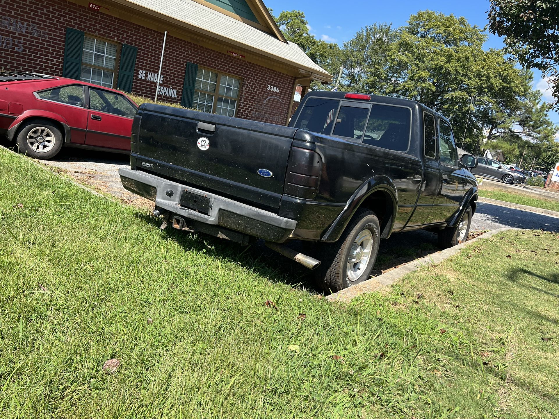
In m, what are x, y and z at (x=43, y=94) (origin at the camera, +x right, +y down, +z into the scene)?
(-3.93, -1.91, 7.25)

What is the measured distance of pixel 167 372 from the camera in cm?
238

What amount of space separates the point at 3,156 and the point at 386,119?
16.9 ft

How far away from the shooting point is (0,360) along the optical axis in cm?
223

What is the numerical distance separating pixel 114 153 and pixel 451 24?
4915cm

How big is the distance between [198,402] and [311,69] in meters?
15.1

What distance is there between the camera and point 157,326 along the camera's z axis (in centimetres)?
279

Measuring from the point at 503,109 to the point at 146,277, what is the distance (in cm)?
5531

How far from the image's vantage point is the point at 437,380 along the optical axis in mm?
2904

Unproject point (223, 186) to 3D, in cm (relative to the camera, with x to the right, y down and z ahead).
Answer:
(-48, -20, 375)

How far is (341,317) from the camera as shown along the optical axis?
340cm

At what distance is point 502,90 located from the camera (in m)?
46.1

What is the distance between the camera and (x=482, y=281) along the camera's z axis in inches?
203

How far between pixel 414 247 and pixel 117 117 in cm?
585

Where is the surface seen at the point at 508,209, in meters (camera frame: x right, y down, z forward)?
(8.47, -0.02, 16.12)

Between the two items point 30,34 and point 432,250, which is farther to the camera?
point 30,34

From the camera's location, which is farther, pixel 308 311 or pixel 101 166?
pixel 101 166

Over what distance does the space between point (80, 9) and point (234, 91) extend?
19.3ft

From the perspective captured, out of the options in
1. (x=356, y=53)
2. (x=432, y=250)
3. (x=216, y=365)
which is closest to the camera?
(x=216, y=365)

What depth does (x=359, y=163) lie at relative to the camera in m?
3.73

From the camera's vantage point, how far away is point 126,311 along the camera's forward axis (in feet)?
9.48

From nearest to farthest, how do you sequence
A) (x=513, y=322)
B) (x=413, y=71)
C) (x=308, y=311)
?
(x=308, y=311)
(x=513, y=322)
(x=413, y=71)

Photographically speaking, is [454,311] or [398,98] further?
[398,98]
